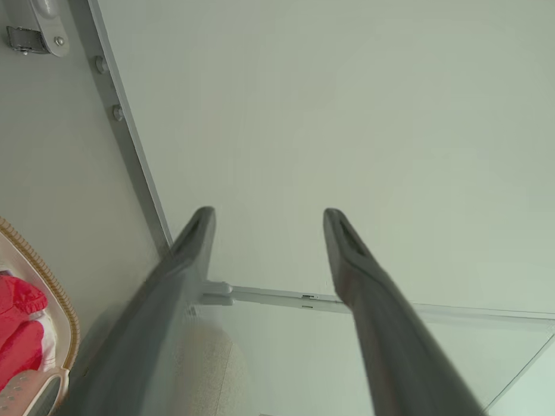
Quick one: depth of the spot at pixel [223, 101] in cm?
58.1 cm

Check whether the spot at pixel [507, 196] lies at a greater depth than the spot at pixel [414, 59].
yes

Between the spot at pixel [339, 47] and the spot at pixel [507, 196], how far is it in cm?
44.5 cm

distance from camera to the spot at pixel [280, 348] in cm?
112.4 cm

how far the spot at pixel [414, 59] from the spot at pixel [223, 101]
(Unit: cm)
35.3 cm

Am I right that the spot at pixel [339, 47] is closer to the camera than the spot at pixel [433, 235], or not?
yes

